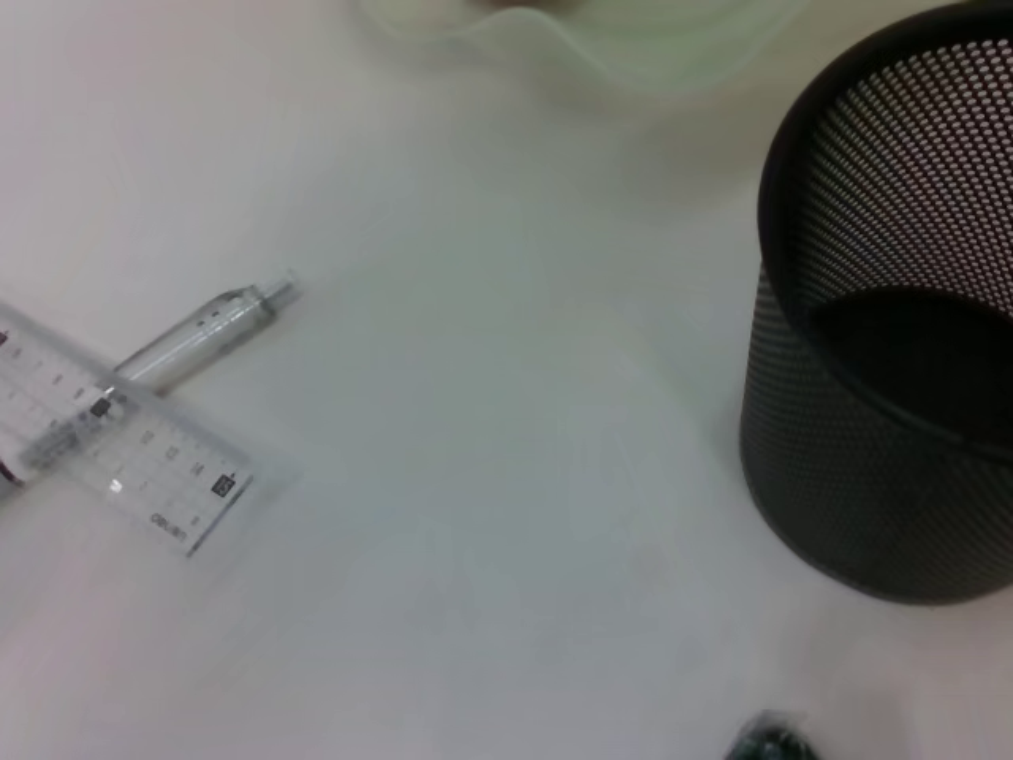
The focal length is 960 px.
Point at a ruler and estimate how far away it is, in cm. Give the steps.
Pixel: (170, 474)
Edges: (76, 482), (134, 385)
Size in pixels = √((134 - 76)² + (482 - 385)²) = 113 px
True size ≈ 3.0 cm
Depth = focal length × true size / size in pixels = 960 × 3.0 / 113 = 25.5 cm
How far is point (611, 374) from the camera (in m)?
0.26
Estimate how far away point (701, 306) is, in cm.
26.1
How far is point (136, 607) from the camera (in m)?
0.25
